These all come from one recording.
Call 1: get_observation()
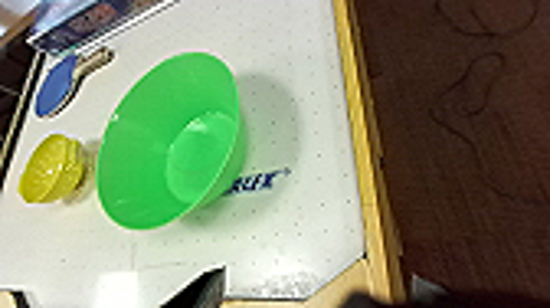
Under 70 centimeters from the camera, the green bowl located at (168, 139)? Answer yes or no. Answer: yes
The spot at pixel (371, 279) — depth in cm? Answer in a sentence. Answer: I'd say 23 centimeters.
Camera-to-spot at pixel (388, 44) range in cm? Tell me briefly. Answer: Roughly 116 centimeters.
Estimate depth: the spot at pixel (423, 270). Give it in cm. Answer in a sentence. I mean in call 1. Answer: I'd estimate 86 centimeters.
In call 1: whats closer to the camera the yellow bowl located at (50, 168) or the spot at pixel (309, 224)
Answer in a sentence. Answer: The spot at pixel (309, 224) is the nearer one.
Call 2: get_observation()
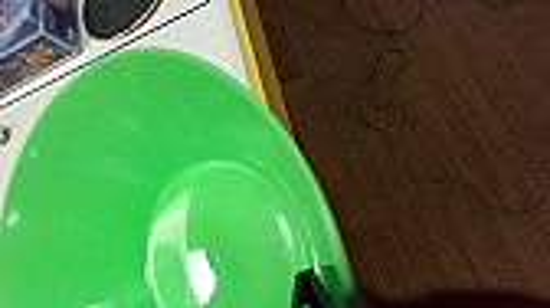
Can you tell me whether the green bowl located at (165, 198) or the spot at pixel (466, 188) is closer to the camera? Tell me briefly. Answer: The green bowl located at (165, 198).
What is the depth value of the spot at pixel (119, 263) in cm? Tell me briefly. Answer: Somewhere near 19 centimeters.
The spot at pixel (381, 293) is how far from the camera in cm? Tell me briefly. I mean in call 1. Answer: About 22 centimeters.
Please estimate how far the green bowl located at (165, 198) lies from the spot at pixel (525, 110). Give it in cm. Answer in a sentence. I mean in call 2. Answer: My estimate is 111 centimeters.
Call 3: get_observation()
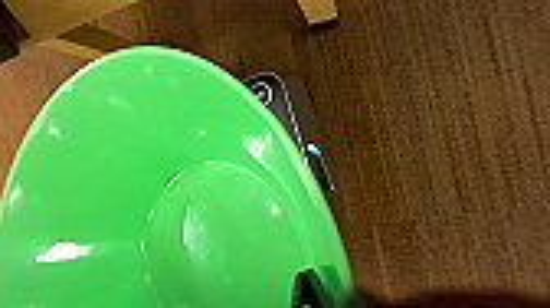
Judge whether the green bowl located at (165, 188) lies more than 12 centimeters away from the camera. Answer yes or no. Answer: yes
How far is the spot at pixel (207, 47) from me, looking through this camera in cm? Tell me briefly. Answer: 103 centimeters, roughly.
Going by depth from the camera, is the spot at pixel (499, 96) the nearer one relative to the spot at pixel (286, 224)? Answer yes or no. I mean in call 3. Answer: no
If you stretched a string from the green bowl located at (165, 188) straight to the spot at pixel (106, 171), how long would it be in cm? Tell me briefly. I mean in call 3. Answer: Around 4 centimeters.
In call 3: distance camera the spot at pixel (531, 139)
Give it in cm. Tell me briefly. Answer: Maybe 72 centimeters.
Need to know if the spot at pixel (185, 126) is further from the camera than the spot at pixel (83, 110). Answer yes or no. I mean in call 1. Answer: no
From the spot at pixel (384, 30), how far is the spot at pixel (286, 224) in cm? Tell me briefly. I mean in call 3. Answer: 80 centimeters or so.
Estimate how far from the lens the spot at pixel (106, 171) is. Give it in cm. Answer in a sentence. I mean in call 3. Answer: The camera is 19 centimeters from the spot at pixel (106, 171).
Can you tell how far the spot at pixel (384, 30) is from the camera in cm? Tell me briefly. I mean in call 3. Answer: Maybe 82 centimeters.
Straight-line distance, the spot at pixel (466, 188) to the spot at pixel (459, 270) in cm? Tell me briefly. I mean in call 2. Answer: Around 25 centimeters.
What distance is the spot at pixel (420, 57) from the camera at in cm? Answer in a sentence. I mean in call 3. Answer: It's about 79 centimeters away.
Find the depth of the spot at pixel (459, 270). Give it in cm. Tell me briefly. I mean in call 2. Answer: Close to 89 centimeters.
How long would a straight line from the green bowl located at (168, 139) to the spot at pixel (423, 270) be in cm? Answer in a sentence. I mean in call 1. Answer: I get 82 centimeters.
